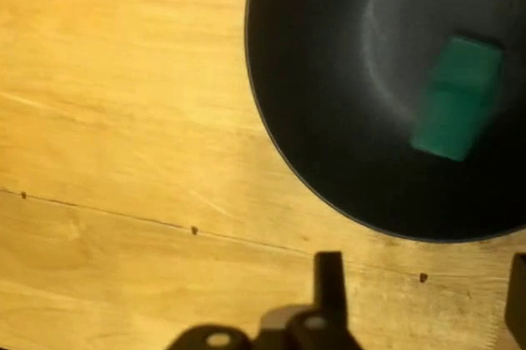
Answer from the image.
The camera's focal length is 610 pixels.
what depth is the green block at
(in inches) Round it.
=> 12
What would the green block measure tip to tip in inches? Round it.
=> 2
